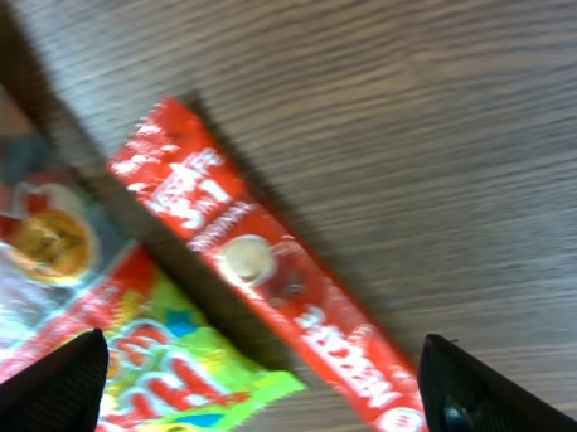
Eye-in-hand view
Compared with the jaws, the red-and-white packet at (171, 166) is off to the left.
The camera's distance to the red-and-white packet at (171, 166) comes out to 5.1in.
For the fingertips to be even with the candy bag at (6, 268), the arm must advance 1.0in.
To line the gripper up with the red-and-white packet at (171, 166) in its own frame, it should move 1.1in left and 1.1in up.
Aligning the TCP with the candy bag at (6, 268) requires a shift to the left.
